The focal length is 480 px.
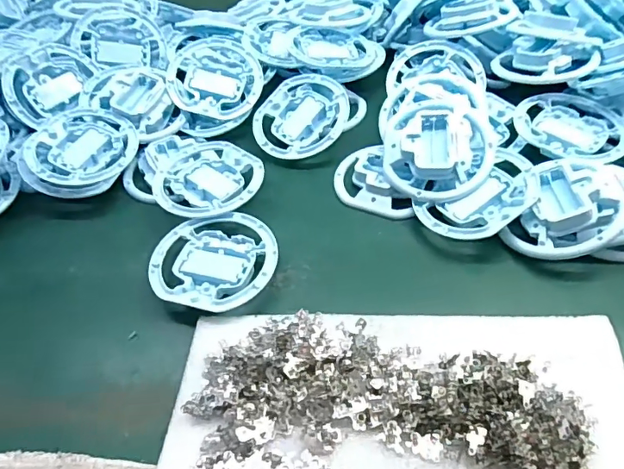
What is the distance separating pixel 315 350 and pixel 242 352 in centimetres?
5.1

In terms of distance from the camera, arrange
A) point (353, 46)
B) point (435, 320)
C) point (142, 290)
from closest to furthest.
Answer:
point (435, 320)
point (142, 290)
point (353, 46)

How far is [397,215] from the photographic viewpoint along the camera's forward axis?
1.481 feet

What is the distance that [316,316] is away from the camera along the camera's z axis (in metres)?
0.368

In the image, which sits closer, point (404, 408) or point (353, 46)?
point (404, 408)

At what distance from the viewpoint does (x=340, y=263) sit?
0.427 m

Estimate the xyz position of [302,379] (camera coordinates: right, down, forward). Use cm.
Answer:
(-0.6, 9.7, 32.4)

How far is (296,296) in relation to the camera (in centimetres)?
40.3

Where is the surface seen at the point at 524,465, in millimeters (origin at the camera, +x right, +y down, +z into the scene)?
(125, 136, 284)

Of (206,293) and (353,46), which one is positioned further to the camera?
(353,46)

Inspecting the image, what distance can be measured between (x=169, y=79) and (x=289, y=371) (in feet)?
1.260

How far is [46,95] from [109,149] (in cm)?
11.5

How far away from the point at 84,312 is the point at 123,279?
41 millimetres

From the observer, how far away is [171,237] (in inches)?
16.90

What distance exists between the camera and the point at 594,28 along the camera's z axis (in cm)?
54.6

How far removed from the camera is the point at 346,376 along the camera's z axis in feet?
1.073

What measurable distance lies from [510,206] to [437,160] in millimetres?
74

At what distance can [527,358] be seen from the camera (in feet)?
1.103

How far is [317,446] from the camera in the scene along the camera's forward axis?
1.007 feet

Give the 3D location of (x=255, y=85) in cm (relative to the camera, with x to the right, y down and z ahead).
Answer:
(-6.6, -17.3, 56.3)

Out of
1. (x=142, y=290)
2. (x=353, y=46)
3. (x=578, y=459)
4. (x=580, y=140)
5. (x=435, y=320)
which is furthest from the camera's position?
(x=353, y=46)

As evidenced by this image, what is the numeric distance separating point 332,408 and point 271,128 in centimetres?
32.3

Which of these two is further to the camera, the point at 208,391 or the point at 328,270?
the point at 328,270
